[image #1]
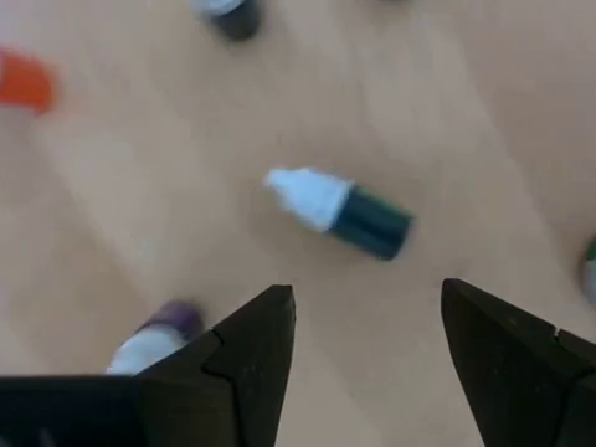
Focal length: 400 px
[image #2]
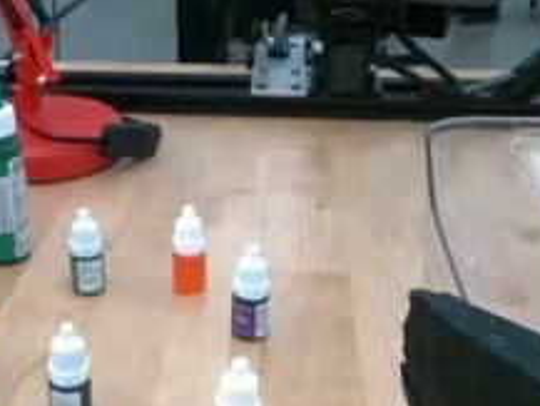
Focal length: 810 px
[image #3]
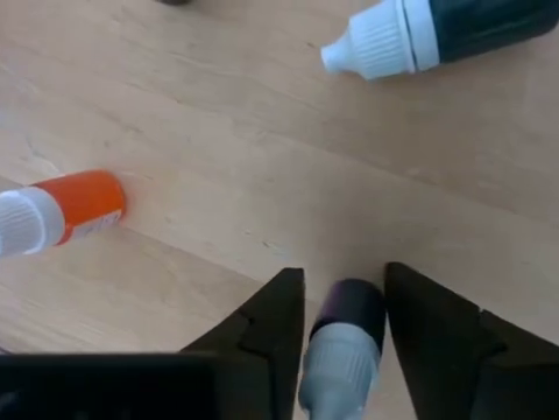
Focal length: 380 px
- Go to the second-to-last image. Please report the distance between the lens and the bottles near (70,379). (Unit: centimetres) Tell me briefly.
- I'd estimate 33.1 centimetres.
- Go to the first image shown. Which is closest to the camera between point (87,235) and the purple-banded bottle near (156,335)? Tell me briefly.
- Should be the purple-banded bottle near (156,335).
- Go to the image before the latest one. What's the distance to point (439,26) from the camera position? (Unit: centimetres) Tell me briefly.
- Somewhere near 98.9 centimetres.
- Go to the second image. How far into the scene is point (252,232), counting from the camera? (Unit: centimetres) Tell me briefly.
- Somewhere near 52.0 centimetres.
